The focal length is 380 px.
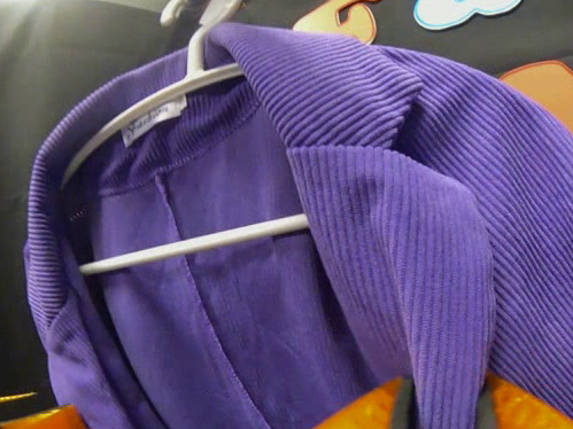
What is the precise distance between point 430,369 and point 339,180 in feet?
0.265

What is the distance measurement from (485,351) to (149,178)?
20.7 cm

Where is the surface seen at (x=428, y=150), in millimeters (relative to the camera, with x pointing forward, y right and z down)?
(137, 56, -30)

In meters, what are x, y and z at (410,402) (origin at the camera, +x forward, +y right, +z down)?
(0.105, 0.036, 0.074)

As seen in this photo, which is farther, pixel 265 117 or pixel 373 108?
pixel 265 117

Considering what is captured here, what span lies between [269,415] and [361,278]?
12.9cm

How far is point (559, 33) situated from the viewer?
0.456 meters

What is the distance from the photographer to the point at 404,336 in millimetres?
123

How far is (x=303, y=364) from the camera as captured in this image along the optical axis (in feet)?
0.583

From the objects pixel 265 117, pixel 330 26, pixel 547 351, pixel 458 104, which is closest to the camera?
pixel 547 351

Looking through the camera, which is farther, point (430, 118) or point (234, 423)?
point (234, 423)

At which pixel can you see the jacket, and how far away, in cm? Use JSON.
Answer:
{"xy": [341, 258], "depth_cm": 13.3}

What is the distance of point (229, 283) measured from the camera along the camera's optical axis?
200 mm

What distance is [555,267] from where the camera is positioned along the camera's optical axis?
0.109 m

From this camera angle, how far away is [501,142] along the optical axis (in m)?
0.127

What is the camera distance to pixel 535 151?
0.121 metres

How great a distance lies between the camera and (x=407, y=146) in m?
0.139

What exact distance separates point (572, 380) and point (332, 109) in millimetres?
153
